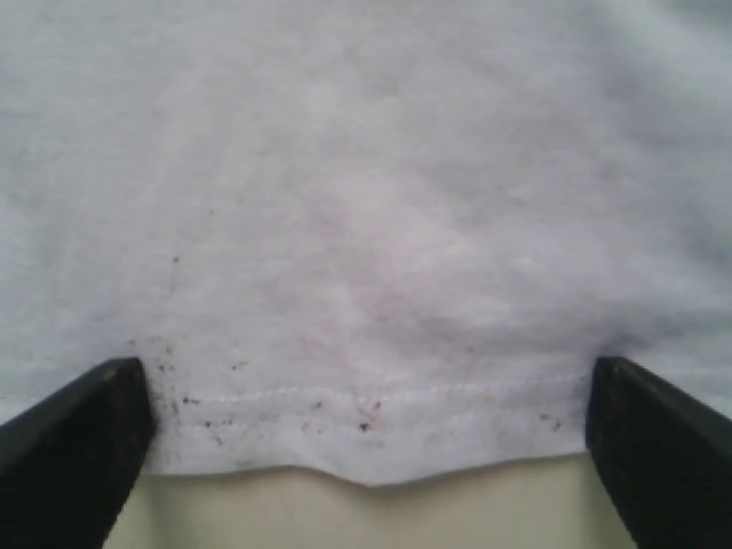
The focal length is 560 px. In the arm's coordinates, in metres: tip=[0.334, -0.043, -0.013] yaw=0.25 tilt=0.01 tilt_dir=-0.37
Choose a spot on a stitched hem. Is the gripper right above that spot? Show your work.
Stitched hem: at (366, 412)
Spot straight below the gripper: (371, 391)
Gap right in the image ≈ -0.001 m
Gap up in the image ≈ -0.005 m
Image right, in the arm's axes = (cos(yaw), sin(yaw)) = (cos(0.25), sin(0.25)) = (0.969, 0.247)
Image up, in the arm's axes = (-sin(yaw), cos(yaw)) = (-0.247, 0.969)
Move = gap right * image right + gap up * image up = -0.001 * (0.969, 0.247) + (-0.005) * (-0.247, 0.969) = (0.000, -0.005) m
New position = tip + move = (0.334, -0.043) + (0.000, -0.005) = (0.334, -0.048) m
Distance to move = sqrt(0.000^2 + (-0.005)^2) = 0.005 m
Lined up (within 0.02 m)? 0.005 < 0.02, so yes
